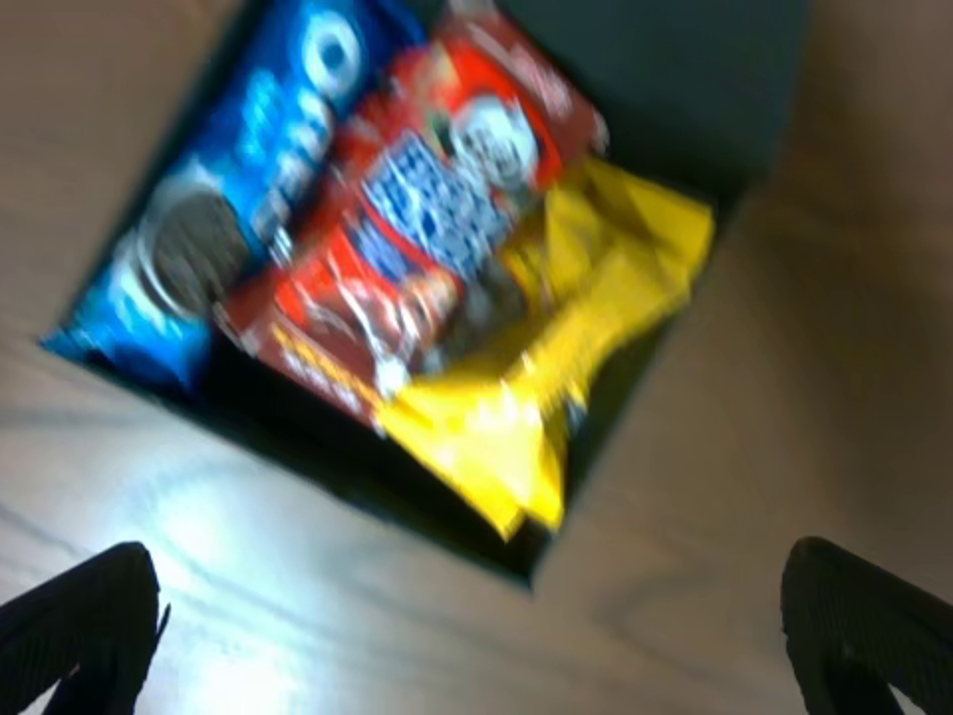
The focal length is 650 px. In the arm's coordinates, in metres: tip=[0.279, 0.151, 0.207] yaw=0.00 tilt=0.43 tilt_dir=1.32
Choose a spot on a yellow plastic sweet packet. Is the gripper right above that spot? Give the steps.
Yellow plastic sweet packet: pixel (475, 418)
Going straight down, the gripper lands at: (418, 453)
Error right in the image: about 0.019 m
Error up in the image: about 0.013 m
Image right, in the arm's axes = (cos(yaw), sin(yaw)) = (cos(0.00), sin(0.00)) = (1.000, 0.000)
Image up, in the arm's axes = (-sin(yaw), cos(yaw)) = (0.000, 1.000)
Move = error right * image right + error up * image up = 0.019 * (1.000, 0.000) + 0.013 * (0.000, 1.000) = (0.019, 0.013) m
Target = tip + move = (0.279, 0.151) + (0.019, 0.013) = (0.298, 0.164) m
Length of the move = sqrt(0.019^2 + 0.013^2) = 0.023 m
Lined up (within 0.02 m)? 0.023 >= 0.02, so no
